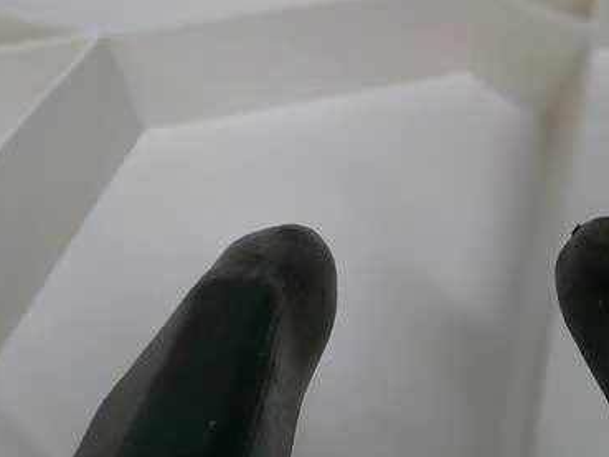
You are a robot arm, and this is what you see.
What margin of depth does the spot at pixel (81, 43) have over the spot at pixel (193, 322)? Answer in a sentence.
Answer: The spot at pixel (81, 43) is farther from the camera than the spot at pixel (193, 322) by 11.3 cm.
What margin of depth does the spot at pixel (388, 93) have over the spot at pixel (182, 339)? Answer in a sentence.
Answer: The spot at pixel (388, 93) is farther from the camera than the spot at pixel (182, 339) by 13.5 cm.
What margin of depth does the spot at pixel (80, 216) have over the spot at pixel (568, 317)? Answer in a sentence.
Answer: The spot at pixel (80, 216) is farther from the camera than the spot at pixel (568, 317) by 9.1 cm.
What's the z-distance of the spot at pixel (14, 332) from the camera? Answer in a sentence.
Answer: The distance from the camera to the spot at pixel (14, 332) is 17.0 cm.
distance from the spot at pixel (568, 317) to the spot at pixel (193, 322)? Answer in a sentence.
Answer: The vector from the spot at pixel (568, 317) to the spot at pixel (193, 322) has a length of 5.9 cm.
how far away is the spot at pixel (14, 332) from the spot at pixel (81, 43)
Answer in a sentence.
Answer: The direct distance between the spot at pixel (81, 43) and the spot at pixel (14, 332) works out to 7.6 cm.
